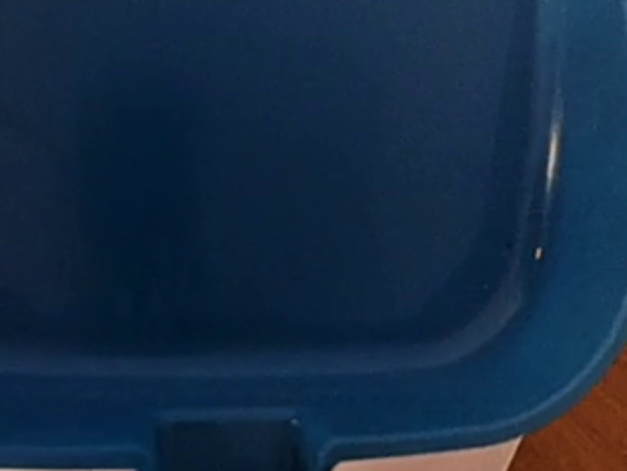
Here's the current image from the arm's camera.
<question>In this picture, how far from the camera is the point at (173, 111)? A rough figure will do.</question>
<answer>About 9 centimetres.</answer>
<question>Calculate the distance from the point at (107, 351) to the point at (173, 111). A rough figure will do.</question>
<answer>About 3 centimetres.</answer>
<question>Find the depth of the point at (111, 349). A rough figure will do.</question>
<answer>About 9 centimetres.</answer>
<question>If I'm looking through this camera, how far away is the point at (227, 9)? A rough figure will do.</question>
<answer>About 9 centimetres.</answer>
